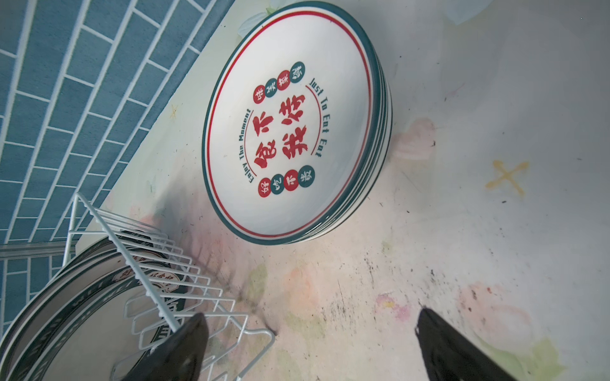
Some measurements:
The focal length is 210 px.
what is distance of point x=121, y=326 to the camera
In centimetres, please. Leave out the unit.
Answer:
25.7
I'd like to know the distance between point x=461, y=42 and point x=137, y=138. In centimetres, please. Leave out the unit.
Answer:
62.2
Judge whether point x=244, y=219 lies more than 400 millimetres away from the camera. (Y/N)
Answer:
N
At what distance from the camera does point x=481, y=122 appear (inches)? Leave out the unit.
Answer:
6.2
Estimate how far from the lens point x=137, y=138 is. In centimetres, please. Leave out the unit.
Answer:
50.4
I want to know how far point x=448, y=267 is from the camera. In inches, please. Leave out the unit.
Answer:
6.4
